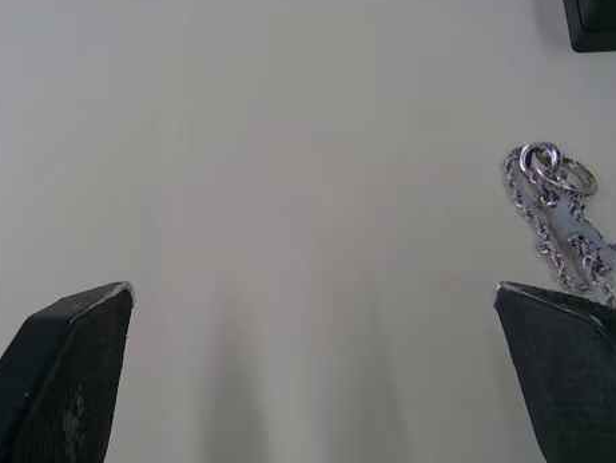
In this picture, how far from the camera is the surface at x=221, y=375? In cm, please.
=> 15.1 cm
How far away does the surface at x=364, y=331 sit from the point where this was shot? In cm, please.
=> 15.3 cm
Depth to the surface at x=577, y=340, please. In cm, please.
=> 7.7 cm
In terms of distance from the camera, by what margin does the surface at x=401, y=412 exceed the surface at x=24, y=424? In cm, please.
=> 8.7 cm
What's the length of the vector from the surface at x=221, y=375 to the surface at x=401, y=412? In cm, please.
=> 5.2 cm
Tell me the distance from the viewpoint to the surface at x=322, y=304. In cm, please.
=> 15.7 cm
How far from the camera would you say the surface at x=365, y=283 is? In cm, please.
=> 15.9 cm
Kindly provide the distance between the surface at x=577, y=340 and the surface at x=364, y=331. In cm, please.
=> 8.0 cm
